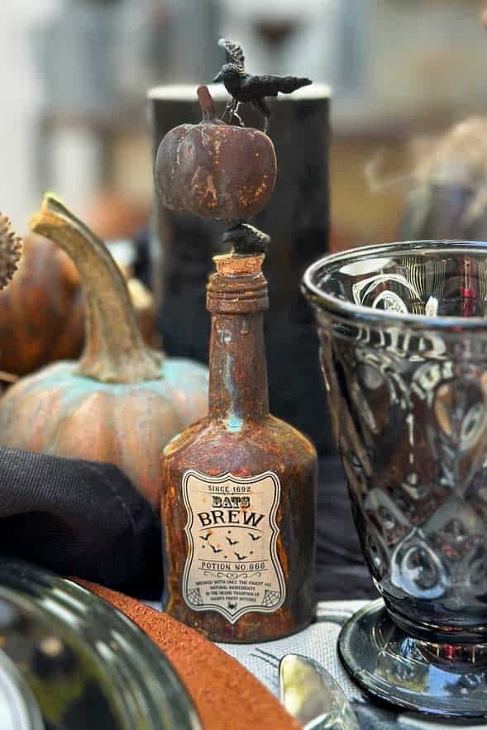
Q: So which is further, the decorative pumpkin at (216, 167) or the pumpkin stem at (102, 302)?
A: the pumpkin stem
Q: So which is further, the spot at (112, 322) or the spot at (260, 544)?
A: the spot at (112, 322)
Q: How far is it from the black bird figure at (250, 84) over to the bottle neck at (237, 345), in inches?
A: 4 in
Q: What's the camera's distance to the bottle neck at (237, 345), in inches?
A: 23 in
